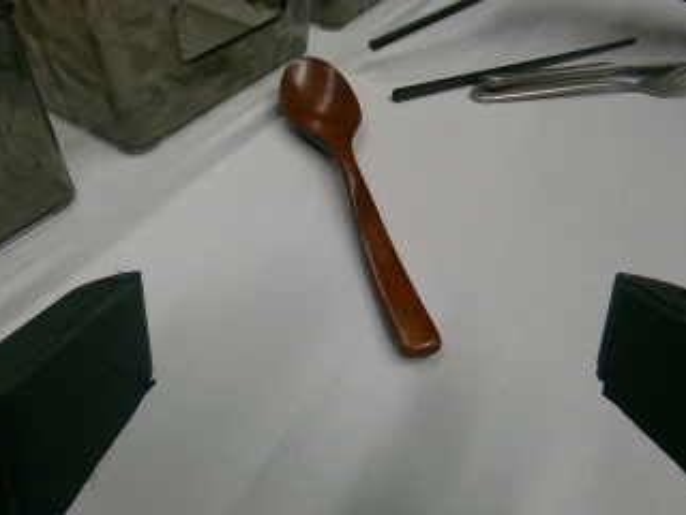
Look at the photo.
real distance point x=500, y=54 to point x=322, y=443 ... 30 centimeters.
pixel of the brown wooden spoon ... x=356, y=183
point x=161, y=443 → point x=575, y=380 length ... 14 centimeters.
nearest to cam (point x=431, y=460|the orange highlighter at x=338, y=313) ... Orange highlighter not found.
